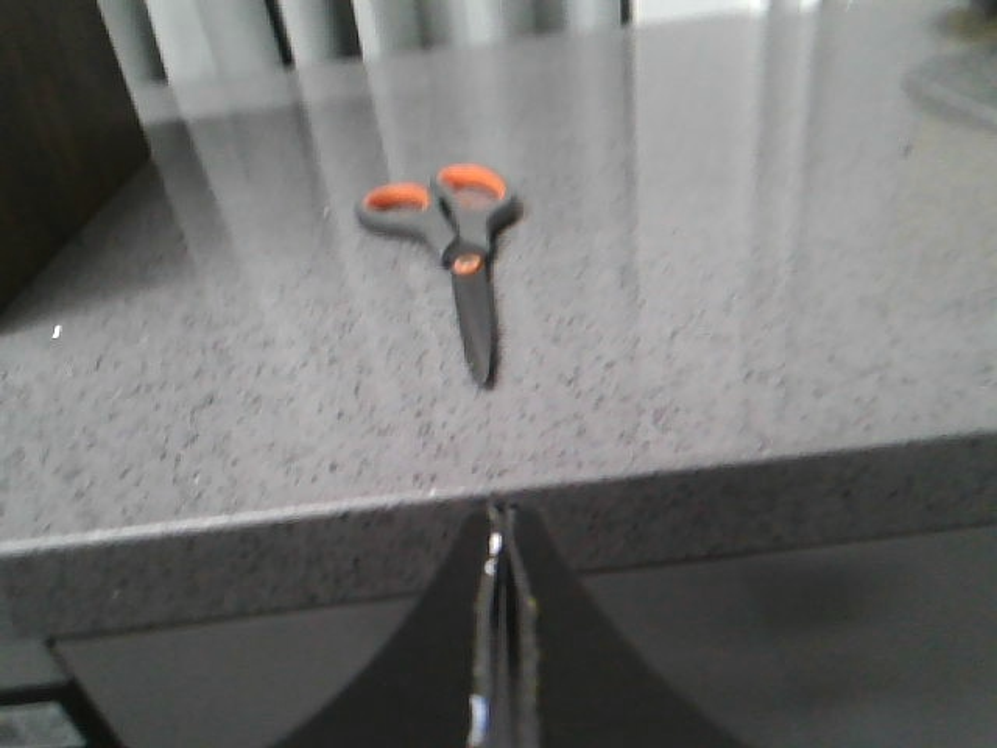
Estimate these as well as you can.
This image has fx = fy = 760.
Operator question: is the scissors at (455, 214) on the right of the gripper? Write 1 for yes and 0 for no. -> 0
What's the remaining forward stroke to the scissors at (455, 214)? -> Approximately 10.5 inches
